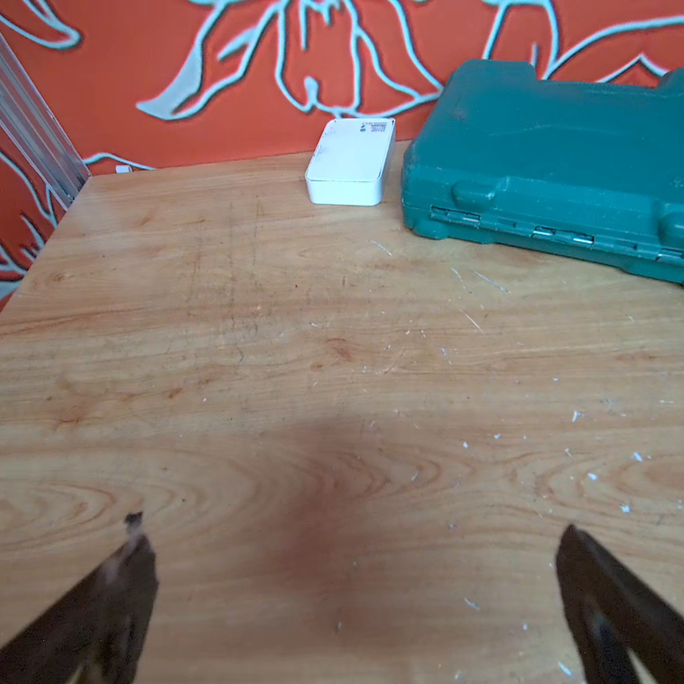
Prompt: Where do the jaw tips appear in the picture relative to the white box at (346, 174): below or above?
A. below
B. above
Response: A

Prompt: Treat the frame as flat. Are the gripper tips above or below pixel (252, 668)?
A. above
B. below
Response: A

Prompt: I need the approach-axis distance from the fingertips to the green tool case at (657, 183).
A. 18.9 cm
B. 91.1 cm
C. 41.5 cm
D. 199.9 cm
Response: A

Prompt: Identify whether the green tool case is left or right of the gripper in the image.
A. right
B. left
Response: A

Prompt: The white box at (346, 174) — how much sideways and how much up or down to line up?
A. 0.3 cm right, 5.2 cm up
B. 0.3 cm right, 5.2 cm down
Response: A

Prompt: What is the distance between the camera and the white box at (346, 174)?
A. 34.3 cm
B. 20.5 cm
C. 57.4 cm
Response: A

